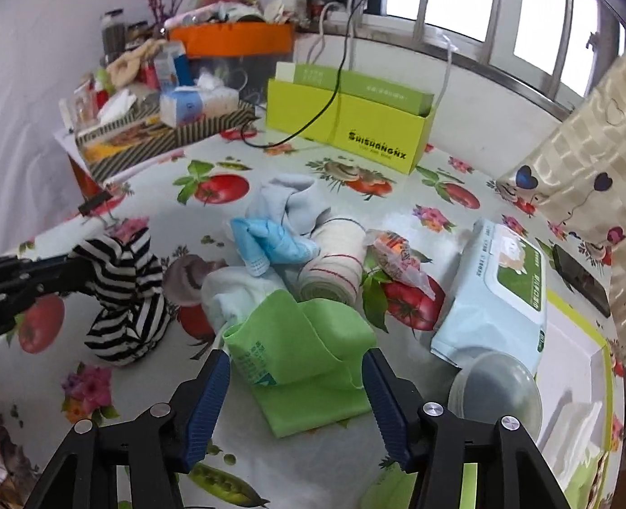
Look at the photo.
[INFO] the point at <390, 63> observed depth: 46.3 cm
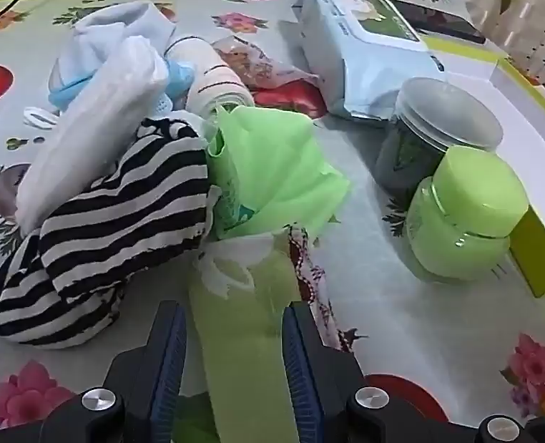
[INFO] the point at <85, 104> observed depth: 15.6 cm
